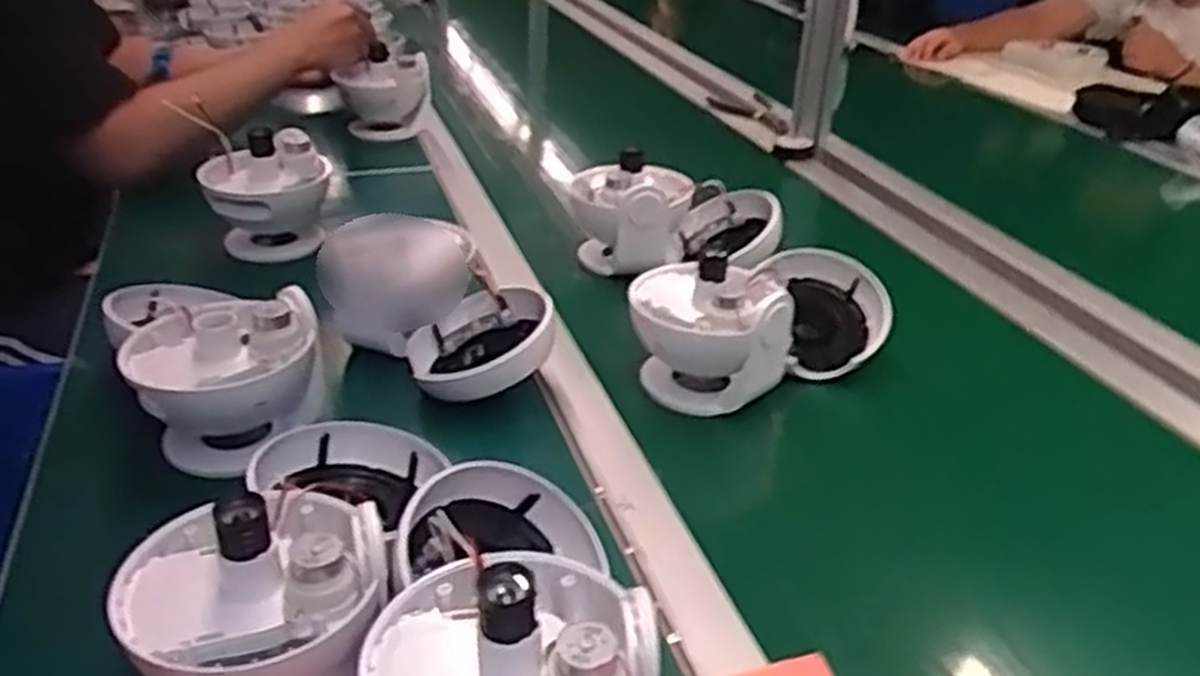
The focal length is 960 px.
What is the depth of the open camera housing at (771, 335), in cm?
76.1
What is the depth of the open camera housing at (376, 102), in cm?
127.3
